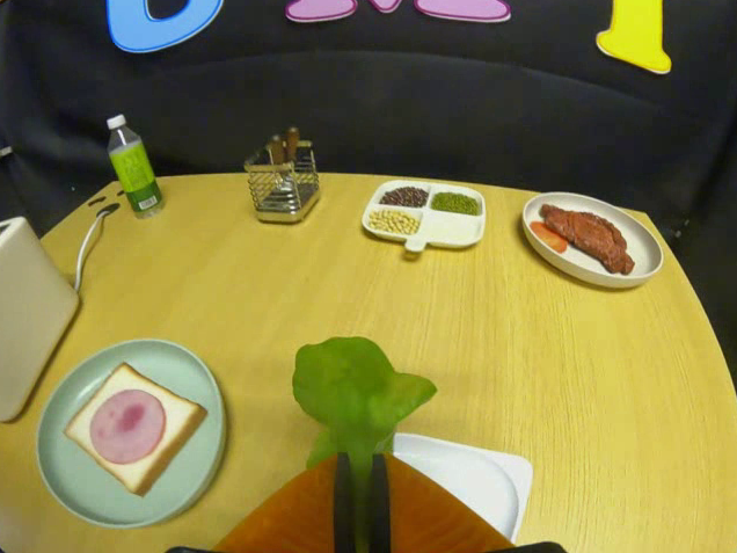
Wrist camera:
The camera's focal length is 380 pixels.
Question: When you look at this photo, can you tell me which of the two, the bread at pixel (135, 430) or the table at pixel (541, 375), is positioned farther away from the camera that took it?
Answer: Comparing the table at pixel (541, 375) and the bread at pixel (135, 430), the more distant object is the table.

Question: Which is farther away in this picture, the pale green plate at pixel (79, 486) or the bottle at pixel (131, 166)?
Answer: Ranking the pale green plate at pixel (79, 486) and the bottle at pixel (131, 166) by depth, the farther comes out as the bottle.

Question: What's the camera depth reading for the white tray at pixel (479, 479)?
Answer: The camera sees the white tray at pixel (479, 479) at a depth of 21.6 centimeters.

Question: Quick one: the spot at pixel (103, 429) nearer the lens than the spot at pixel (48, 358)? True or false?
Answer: True

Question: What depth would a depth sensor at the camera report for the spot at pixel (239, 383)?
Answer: The estimated depth of the spot at pixel (239, 383) from the camera is 31.8 centimeters.

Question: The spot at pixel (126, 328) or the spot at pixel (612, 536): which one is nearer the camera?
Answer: In the comparison between the spot at pixel (126, 328) and the spot at pixel (612, 536), the closer to the camera is the spot at pixel (612, 536).

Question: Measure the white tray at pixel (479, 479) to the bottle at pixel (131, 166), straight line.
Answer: Taking depth into account, the white tray at pixel (479, 479) and the bottle at pixel (131, 166) are 68.9 centimeters apart.

